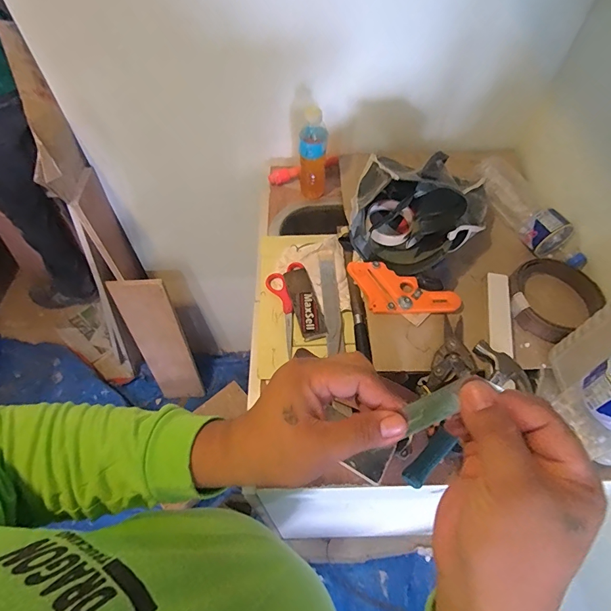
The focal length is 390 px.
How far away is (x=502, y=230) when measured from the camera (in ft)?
2.52

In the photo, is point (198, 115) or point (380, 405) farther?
point (198, 115)

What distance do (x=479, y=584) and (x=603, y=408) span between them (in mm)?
285

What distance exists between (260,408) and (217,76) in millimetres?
904

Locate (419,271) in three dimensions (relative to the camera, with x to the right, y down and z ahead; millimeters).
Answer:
(189, -57, 645)

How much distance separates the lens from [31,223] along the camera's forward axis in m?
1.43

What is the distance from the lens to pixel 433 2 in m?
0.69

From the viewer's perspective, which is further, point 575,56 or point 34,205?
point 34,205

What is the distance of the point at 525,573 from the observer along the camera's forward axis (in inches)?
7.42

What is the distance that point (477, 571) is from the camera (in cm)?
20.2

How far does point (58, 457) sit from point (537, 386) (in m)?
0.62

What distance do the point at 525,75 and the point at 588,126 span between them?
0.506 ft

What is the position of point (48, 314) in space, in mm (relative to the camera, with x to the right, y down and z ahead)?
(-1181, 41, 1791)

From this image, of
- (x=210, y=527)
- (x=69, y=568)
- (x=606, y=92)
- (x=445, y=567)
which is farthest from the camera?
(x=606, y=92)

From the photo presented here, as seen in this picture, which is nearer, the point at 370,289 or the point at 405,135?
the point at 370,289

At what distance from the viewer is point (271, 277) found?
0.70 meters

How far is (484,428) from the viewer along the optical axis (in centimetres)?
21.9

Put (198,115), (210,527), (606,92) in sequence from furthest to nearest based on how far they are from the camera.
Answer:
(198,115) > (606,92) > (210,527)

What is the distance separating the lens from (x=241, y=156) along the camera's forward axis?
106.9 centimetres

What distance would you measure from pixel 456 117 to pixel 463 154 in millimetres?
81

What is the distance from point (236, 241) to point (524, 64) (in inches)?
31.99

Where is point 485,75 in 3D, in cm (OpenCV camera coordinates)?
(34.9, -44.6, 75.6)

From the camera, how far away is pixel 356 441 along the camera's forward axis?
0.822 feet
